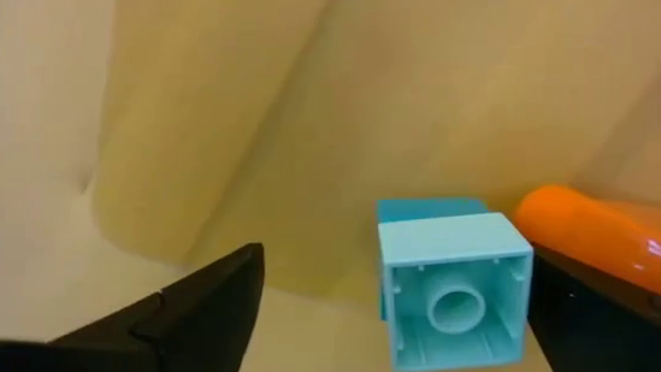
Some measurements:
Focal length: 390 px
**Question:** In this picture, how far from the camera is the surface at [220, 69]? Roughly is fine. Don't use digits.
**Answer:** One hundred twenty-four millimetres.

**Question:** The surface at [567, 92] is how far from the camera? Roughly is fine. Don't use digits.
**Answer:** One hundred twenty-one millimetres.

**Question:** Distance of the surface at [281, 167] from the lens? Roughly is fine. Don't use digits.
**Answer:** One hundred thirty-one millimetres.

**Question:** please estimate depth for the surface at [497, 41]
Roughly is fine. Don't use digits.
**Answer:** One hundred eighteen millimetres.

